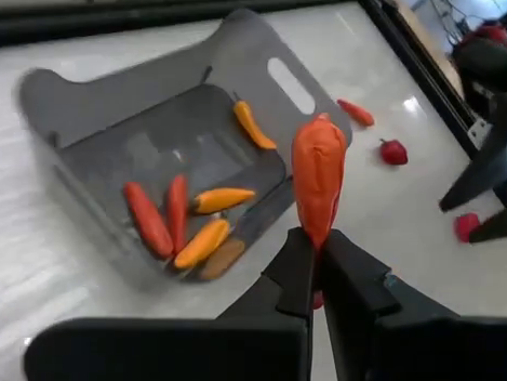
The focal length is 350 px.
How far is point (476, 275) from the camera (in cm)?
44.1
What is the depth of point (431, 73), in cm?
61.4
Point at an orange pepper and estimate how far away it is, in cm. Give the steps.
Position in the image: (318, 149)
Endpoints: (294, 182), (342, 182)
Size in pixels = 342 - 294 = 48 px
Real size: about 1.3 cm
Depth = focal length * real size / size in pixels = 350 * 1.3 / 48 = 9.5 cm
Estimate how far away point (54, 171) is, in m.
0.185
